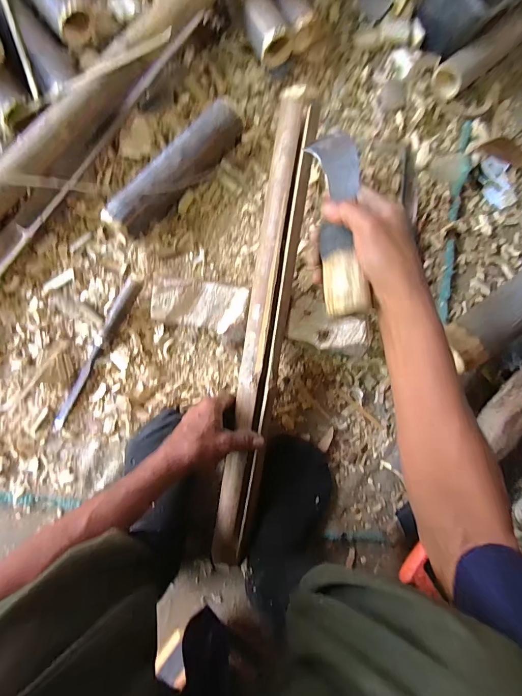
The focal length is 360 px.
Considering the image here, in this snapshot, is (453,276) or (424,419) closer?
(424,419)

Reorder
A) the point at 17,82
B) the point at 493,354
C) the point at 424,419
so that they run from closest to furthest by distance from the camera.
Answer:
the point at 424,419
the point at 493,354
the point at 17,82

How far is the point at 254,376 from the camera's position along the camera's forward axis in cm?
49.7

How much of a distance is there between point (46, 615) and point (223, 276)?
18.67 inches

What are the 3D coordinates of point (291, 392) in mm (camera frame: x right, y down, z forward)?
(50, 72, 582)

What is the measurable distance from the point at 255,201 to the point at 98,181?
0.800 feet

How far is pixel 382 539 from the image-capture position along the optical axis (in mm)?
577

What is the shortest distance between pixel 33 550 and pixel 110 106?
0.563 metres

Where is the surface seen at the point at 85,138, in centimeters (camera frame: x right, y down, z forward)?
(-25.6, -30.6, 52.4)

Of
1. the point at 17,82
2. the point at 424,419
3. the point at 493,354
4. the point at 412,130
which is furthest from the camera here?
the point at 412,130

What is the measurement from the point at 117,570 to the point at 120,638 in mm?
51

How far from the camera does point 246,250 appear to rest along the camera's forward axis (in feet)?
1.912

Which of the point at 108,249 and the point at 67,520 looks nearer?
the point at 67,520

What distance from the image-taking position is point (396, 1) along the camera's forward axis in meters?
0.599

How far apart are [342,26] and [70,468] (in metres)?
0.838

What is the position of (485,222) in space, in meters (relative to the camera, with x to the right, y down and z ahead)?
(0.393, -0.220, 0.631)

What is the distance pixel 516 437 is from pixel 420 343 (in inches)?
14.55

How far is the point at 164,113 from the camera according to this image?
0.568 m

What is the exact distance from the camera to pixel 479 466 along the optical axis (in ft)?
1.014

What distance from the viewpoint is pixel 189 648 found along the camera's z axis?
38.2 cm

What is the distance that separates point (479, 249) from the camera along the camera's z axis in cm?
62.9

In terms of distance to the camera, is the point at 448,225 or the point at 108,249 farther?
the point at 448,225

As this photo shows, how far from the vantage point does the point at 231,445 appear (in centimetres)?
46.0
